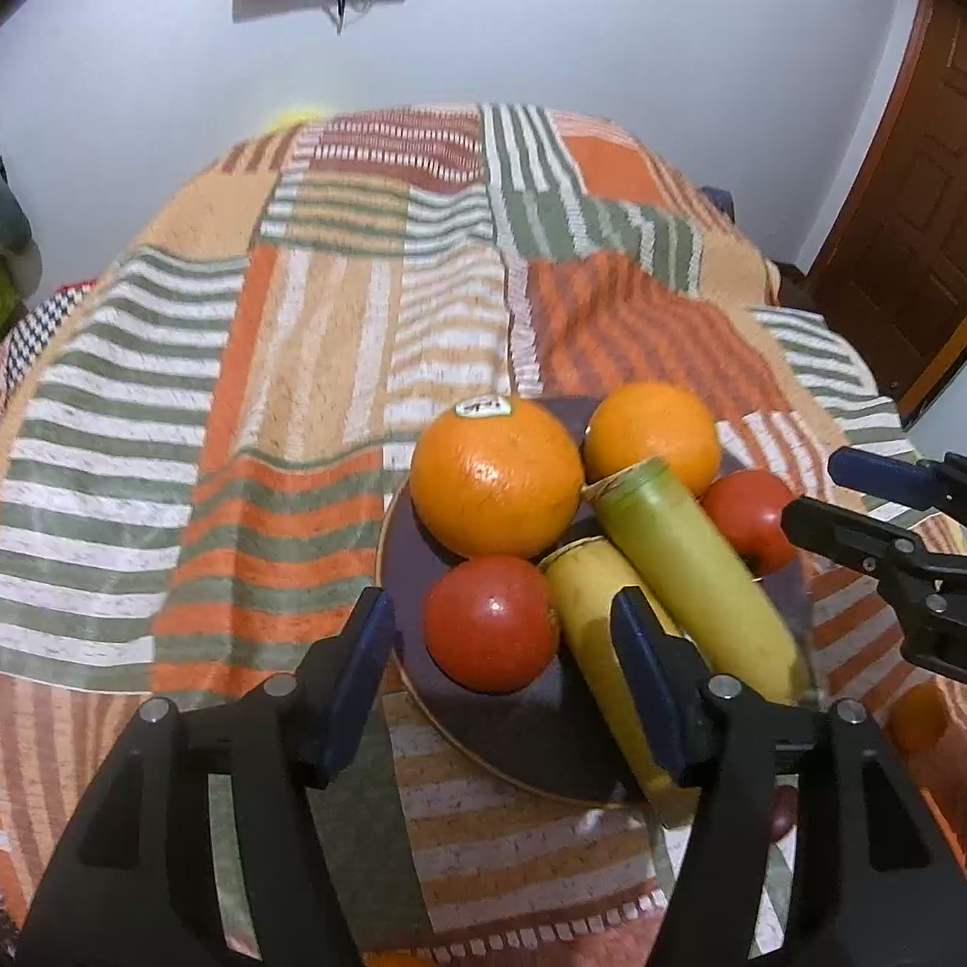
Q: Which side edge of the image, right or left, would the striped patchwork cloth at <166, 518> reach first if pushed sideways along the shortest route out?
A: left
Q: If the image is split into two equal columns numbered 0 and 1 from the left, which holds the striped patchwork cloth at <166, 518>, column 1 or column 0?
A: column 0
